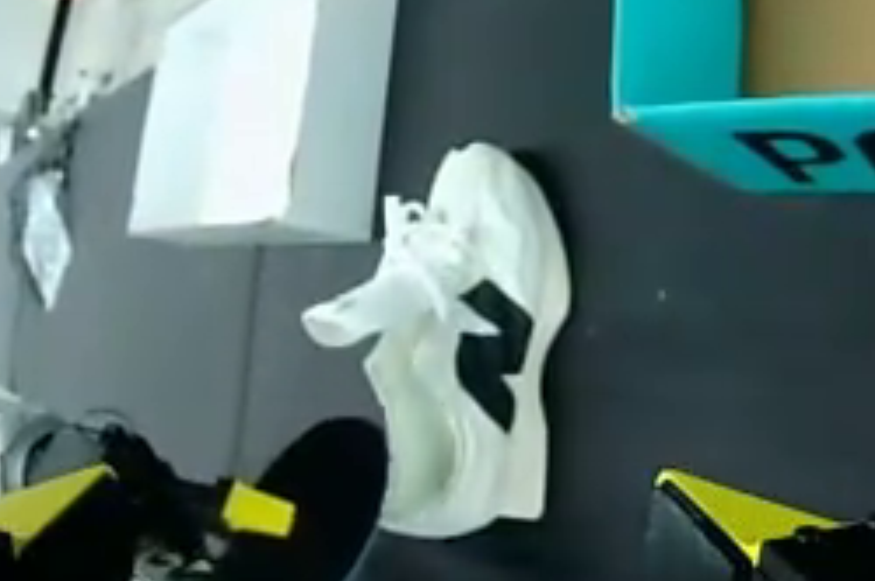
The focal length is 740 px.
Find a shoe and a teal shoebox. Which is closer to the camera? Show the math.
Shoe: at (467, 306), depth: about 50.1 cm
Teal shoebox: at (754, 71), depth: about 43.0 cm
Depths: 43.0 < 50.1
Answer: teal shoebox
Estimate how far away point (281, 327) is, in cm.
80.1
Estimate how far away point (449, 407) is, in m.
0.47
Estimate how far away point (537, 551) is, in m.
0.50
